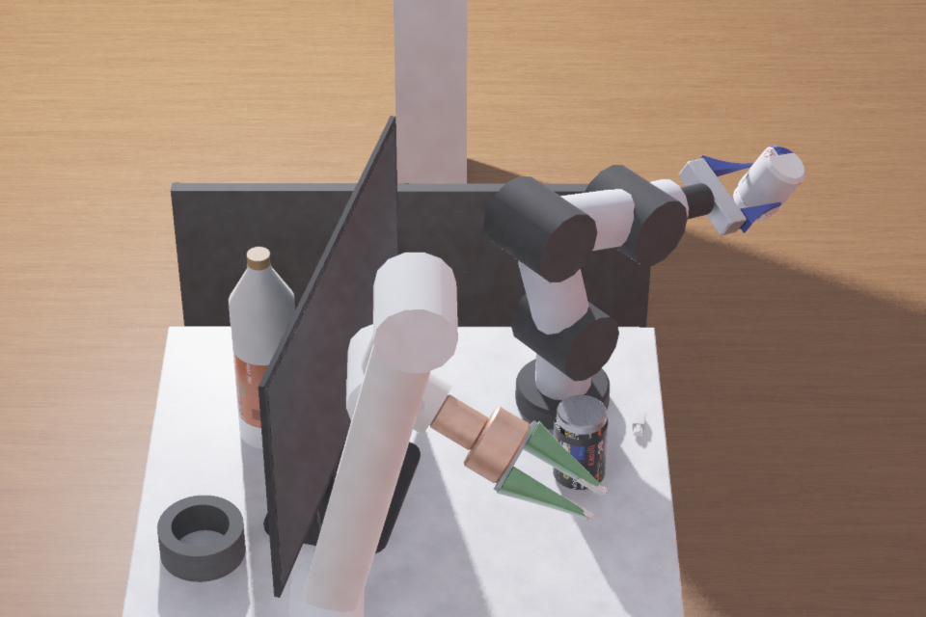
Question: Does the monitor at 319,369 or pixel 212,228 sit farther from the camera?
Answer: Pixel 212,228

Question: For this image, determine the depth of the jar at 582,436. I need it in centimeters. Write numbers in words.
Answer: Two hundred ninety-four centimetres

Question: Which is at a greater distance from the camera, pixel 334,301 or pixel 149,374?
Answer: Pixel 149,374

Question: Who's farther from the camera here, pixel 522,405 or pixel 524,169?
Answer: Pixel 524,169

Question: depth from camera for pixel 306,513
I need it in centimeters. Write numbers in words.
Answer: Two hundred eighty centimetres

